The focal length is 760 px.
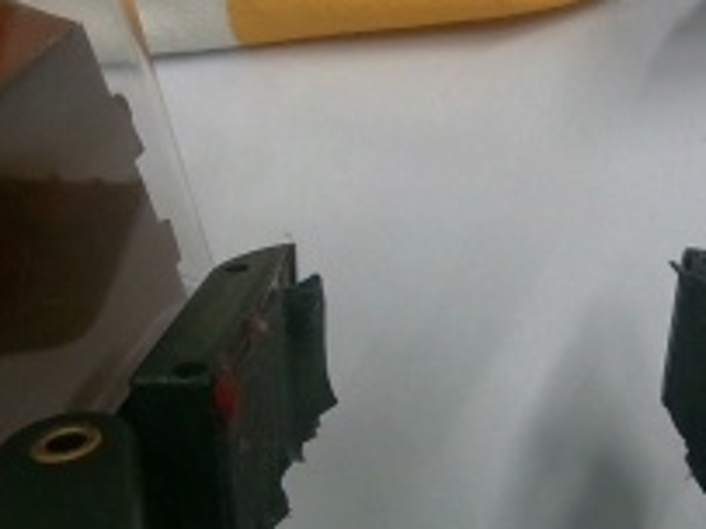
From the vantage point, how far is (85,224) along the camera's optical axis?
9.0 cm

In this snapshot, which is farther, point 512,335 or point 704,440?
point 512,335

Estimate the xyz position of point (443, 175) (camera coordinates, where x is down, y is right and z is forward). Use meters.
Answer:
(-0.017, 0.018, 0.147)

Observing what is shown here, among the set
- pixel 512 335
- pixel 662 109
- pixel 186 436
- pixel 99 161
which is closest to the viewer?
pixel 186 436

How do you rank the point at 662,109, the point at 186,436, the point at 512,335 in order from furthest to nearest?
1. the point at 662,109
2. the point at 512,335
3. the point at 186,436

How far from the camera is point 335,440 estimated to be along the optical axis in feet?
0.382

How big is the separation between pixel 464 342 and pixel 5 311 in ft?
0.230

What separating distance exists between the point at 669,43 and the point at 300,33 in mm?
84

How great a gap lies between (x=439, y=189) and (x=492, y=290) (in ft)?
0.081

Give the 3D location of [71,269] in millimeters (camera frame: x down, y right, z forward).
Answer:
(1, -32, 91)

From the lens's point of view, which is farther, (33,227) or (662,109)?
(662,109)

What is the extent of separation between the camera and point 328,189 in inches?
5.76

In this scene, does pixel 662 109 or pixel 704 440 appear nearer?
pixel 704 440

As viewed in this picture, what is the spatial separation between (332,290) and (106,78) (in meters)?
0.059

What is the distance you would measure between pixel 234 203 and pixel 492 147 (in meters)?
0.052

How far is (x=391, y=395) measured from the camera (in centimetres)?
12.0

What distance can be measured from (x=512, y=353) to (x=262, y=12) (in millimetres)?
88

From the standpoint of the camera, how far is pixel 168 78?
16.5 cm

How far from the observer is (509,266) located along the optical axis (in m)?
0.134

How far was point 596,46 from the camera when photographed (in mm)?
169

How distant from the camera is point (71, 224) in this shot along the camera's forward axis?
0.088m

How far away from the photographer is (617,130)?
153 millimetres

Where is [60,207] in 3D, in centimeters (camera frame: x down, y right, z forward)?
(-0.6, -3.2, 8.6)
